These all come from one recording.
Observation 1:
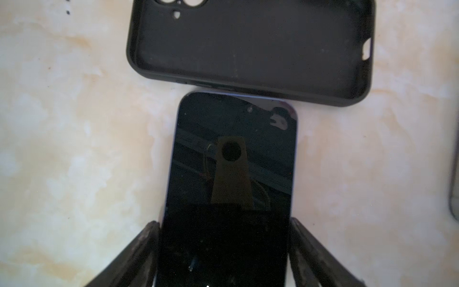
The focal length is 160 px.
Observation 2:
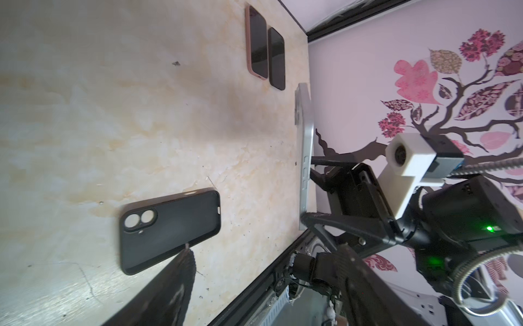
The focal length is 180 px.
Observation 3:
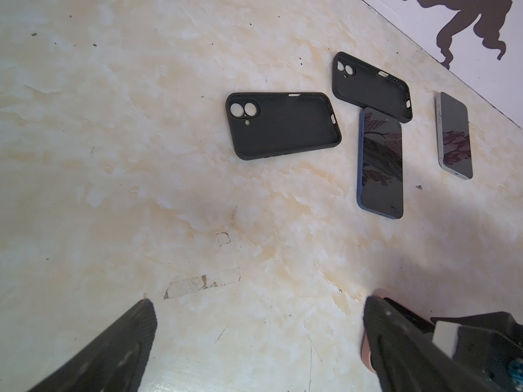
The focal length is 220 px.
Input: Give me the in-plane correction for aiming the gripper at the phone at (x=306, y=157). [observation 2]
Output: right: 3.6cm, up: 1.9cm
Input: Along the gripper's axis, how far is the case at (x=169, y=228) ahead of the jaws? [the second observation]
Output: ~13.3cm
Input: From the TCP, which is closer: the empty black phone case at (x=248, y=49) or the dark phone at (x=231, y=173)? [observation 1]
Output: the dark phone
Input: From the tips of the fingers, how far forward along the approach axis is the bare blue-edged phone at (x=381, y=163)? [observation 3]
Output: ~22.5cm
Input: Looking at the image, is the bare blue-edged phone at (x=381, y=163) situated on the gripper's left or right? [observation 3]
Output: right
